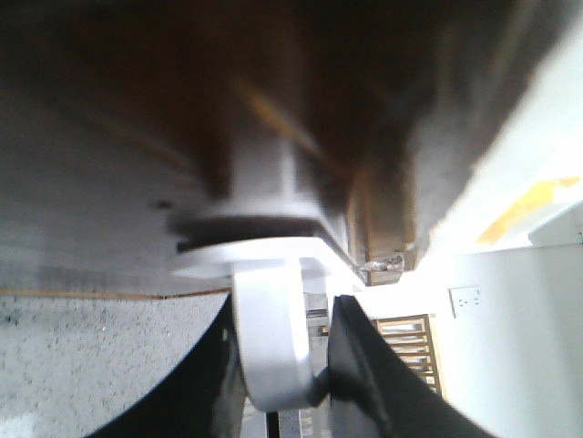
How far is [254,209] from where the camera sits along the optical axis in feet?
0.251

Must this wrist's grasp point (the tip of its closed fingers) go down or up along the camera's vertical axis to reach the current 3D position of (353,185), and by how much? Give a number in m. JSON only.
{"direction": "up", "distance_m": 0.036}

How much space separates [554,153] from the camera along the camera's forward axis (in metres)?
0.080

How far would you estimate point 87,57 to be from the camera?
3.6 centimetres

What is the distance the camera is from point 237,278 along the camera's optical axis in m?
0.092

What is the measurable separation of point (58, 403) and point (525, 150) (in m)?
0.279

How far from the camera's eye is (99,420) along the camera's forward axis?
0.952 ft

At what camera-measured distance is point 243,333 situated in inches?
3.45

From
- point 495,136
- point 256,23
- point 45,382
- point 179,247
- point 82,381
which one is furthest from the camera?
point 82,381

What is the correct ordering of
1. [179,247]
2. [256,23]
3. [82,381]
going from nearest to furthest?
[256,23]
[179,247]
[82,381]

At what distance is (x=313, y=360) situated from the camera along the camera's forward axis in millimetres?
82

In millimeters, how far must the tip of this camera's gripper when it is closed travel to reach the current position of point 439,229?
57

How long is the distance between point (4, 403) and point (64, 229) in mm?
205

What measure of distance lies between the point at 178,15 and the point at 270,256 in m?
0.059

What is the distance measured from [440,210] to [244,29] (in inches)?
3.36

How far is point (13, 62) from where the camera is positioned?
0.114 feet

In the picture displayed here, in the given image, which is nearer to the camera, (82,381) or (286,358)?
(286,358)

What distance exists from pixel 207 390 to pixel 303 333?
0.080ft

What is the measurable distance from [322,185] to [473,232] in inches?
4.26

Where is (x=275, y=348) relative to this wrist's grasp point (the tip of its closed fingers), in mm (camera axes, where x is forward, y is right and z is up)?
(-31, -3, 5)

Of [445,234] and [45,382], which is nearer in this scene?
[445,234]

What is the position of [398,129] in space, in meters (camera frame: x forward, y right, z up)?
(0.056, 0.013, 0.009)

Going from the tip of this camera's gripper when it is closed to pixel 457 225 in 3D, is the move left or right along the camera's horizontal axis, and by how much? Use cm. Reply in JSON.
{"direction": "right", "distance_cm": 5.2}

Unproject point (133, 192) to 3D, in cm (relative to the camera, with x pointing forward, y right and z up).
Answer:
(6.1, -2.2, 0.1)

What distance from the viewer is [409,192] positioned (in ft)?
0.285

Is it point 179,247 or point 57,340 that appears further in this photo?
point 57,340

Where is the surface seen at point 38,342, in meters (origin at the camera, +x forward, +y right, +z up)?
(0.248, -0.139, -0.077)
